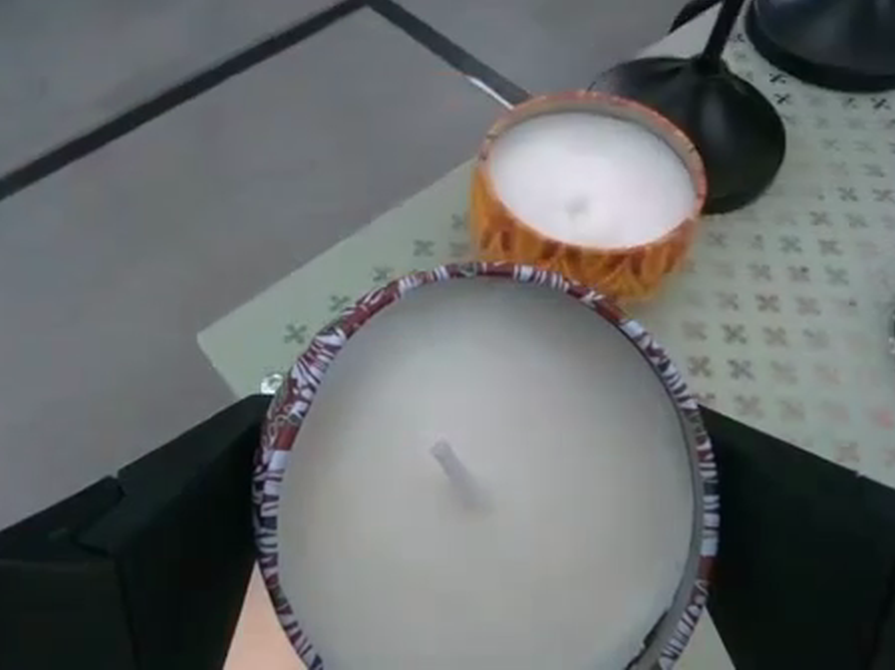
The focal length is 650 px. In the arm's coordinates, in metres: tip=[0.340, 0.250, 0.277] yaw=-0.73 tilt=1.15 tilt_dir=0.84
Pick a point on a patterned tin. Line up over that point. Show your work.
Patterned tin: at (485, 481)
Going straight down, the gripper lands at: (467, 429)
Error right in the image ≈ 0.001 m
Error up in the image ≈ -0.019 m
Image right, in the arm's axes = (cos(yaw), sin(yaw)) = (cos(-0.73), sin(-0.73)) = (0.745, -0.667)
Image up, in the arm's axes = (-sin(yaw), cos(yaw)) = (0.667, 0.745)
Move = error right × image right + error up × image up = 0.001 × (0.745, -0.667) + (-0.019) × (0.667, 0.745) = (-0.012, -0.015) m
Target = tip + move = (0.340, 0.250) + (-0.012, -0.015) = (0.328, 0.235) m
Length of the move = √((-0.012)² + (-0.015)²) = 0.019 m
Lined up already (within 0.02 m)? 0.019 < 0.02, so yes
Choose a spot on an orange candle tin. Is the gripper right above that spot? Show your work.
Orange candle tin: at (587, 190)
Going straight down, the gripper lands at: (467, 429)
Error right in the image ≈ 0.039 m
Error up in the image ≈ 0.085 m
Image right, in the arm's axes = (cos(yaw), sin(yaw)) = (cos(-0.73), sin(-0.73)) = (0.745, -0.667)
Image up, in the arm's axes = (-sin(yaw), cos(yaw)) = (0.667, 0.745)
Move = error right × image right + error up × image up = 0.039 × (0.745, -0.667) + 0.085 × (0.667, 0.745) = (0.086, 0.037) m
Target = tip + move = (0.340, 0.250) + (0.086, 0.037) = (0.426, 0.287) m
Length of the move = √(0.086² + 0.037²) = 0.094 m
Lined up (within 0.02 m)? 0.094 ≥ 0.02, so no
